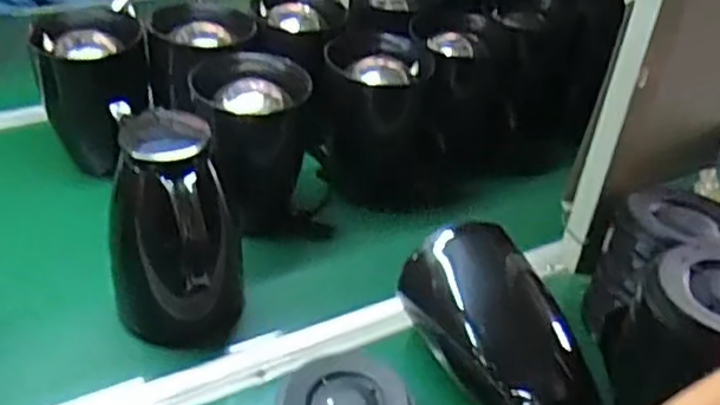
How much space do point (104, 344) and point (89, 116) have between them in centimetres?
30.0

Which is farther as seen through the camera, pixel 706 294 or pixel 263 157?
pixel 263 157

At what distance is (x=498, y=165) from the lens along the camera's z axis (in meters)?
1.049

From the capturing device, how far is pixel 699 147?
946mm

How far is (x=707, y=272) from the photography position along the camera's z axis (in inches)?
24.14

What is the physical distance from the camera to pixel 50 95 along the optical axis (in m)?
0.896

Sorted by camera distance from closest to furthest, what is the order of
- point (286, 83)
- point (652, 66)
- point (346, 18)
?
1. point (652, 66)
2. point (286, 83)
3. point (346, 18)

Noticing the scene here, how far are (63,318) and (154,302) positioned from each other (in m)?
0.101

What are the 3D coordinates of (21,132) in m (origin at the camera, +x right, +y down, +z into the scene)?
(-0.443, -0.092, 1.012)

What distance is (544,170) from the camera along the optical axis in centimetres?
107.7

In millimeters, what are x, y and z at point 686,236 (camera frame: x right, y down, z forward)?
(329, 34, 757)

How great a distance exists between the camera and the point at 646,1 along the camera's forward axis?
69.2 cm

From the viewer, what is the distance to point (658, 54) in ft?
2.446

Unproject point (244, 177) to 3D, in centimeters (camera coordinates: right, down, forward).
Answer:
(-13.5, -2.9, 90.1)

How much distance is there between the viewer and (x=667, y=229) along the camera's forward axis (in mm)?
768

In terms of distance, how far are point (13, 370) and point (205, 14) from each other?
490 millimetres

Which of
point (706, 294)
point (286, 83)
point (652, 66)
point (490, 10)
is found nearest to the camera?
point (706, 294)

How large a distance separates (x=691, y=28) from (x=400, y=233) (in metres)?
0.412

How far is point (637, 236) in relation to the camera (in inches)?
30.35

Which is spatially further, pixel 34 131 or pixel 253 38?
pixel 34 131

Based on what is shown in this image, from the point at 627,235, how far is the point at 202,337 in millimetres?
459

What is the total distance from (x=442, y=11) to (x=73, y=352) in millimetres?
630

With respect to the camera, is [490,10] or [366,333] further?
[490,10]
